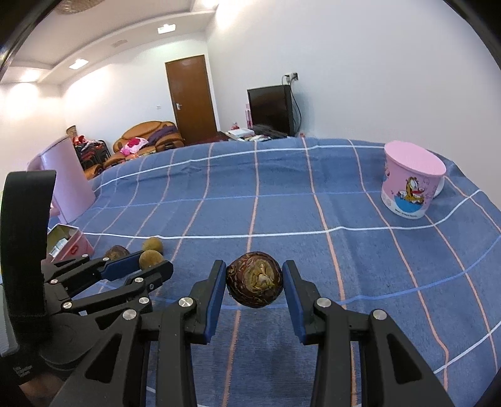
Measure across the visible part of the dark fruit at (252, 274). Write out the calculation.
Real span ≈ 3.5 cm
Endpoints: (244, 254), (265, 306)
Span in the image = √((265 - 244)² + (306 - 254)²) = 56 px
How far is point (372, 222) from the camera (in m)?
0.21
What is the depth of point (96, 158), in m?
2.71
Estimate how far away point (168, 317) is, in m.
0.06
